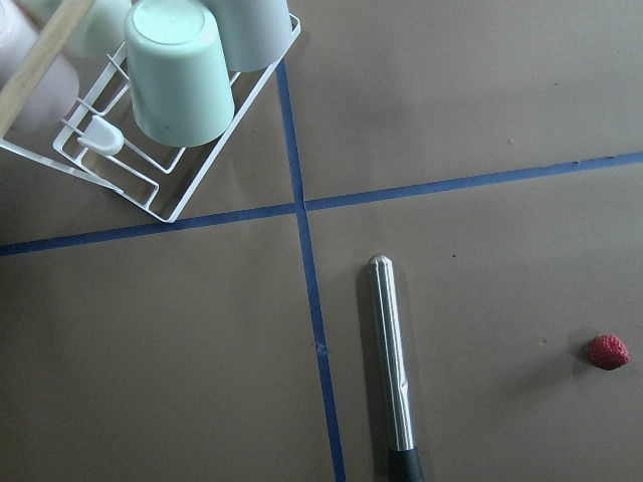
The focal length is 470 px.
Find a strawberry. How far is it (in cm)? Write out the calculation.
Pixel: (608, 353)
Edge pixels: (591, 360), (623, 344)
Apparent span = sqrt((623 - 591)**2 + (360 - 344)**2) = 36 px
Physical span ~ 3.0 cm
Distance from the camera = focal length * physical span / apparent span = 470 * 3.0 / 36 = 39.2 cm
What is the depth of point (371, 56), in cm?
44.4
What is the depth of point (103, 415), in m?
0.43
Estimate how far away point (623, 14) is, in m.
0.45
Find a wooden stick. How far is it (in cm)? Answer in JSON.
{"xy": [70, 14], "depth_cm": 28.6}
